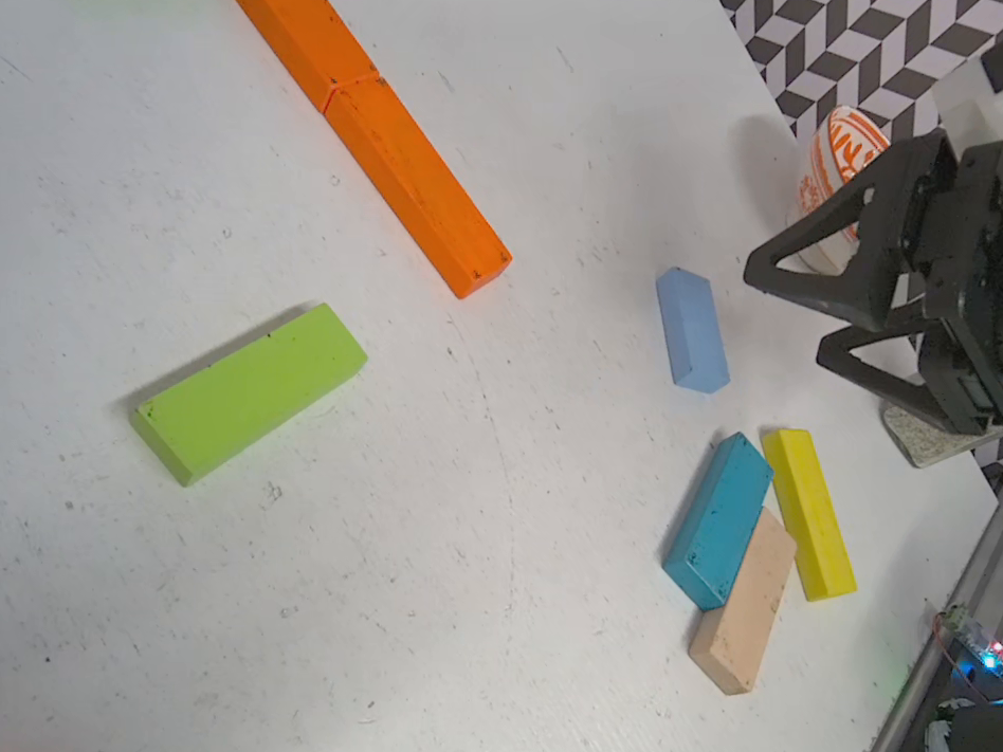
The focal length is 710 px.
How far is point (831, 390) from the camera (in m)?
0.472
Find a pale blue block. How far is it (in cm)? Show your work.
Location: (700, 372)
Edges: (679, 269), (704, 391)
Apparent span = sqrt((704 - 679)**2 + (391 - 269)**2) = 125 px
Actual span ~ 6.6 cm
Depth = focal length * actual span / apparent span = 710 * 6.6 / 125 = 37.5 cm
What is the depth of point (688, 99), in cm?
49.1
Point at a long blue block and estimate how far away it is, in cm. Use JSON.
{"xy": [708, 549], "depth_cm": 32.9}
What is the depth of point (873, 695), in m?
0.388
